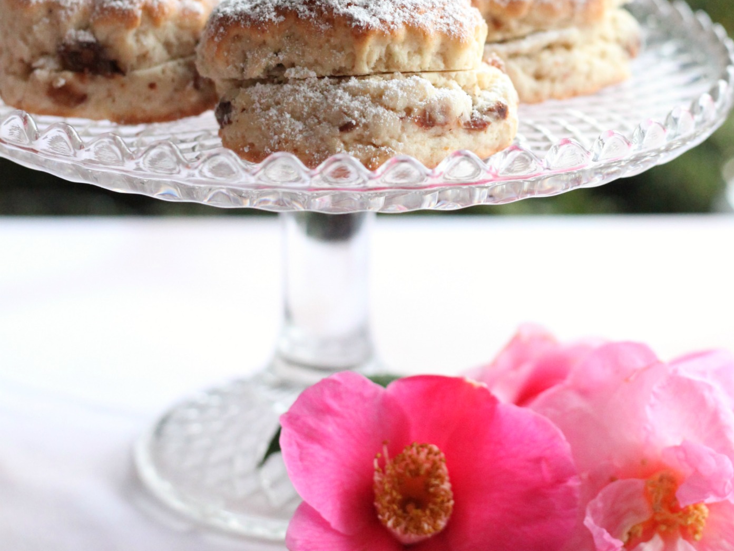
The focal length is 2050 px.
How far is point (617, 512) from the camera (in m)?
0.427
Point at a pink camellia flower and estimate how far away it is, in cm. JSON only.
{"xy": [683, 501], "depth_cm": 42.1}
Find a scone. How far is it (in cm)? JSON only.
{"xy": [354, 68], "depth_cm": 43.8}
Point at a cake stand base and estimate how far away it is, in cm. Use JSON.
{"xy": [251, 408], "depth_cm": 52.6}
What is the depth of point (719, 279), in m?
0.602
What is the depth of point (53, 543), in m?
0.466
